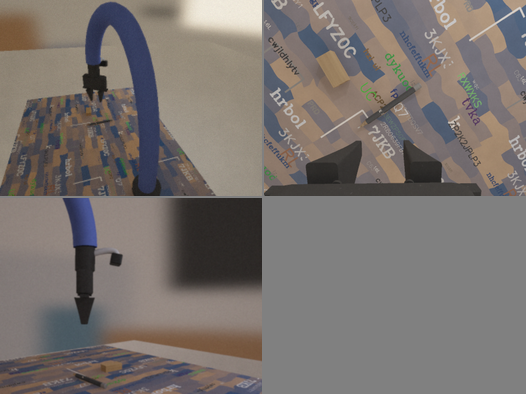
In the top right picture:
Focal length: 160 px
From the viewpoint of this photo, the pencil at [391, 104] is 25.4cm away.
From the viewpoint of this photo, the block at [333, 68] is 23.5cm away.
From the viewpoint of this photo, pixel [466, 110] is 26.6cm away.
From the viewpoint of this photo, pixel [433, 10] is 23.9cm away.
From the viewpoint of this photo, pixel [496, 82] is 25.9cm away.
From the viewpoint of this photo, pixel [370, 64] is 25.1cm away.
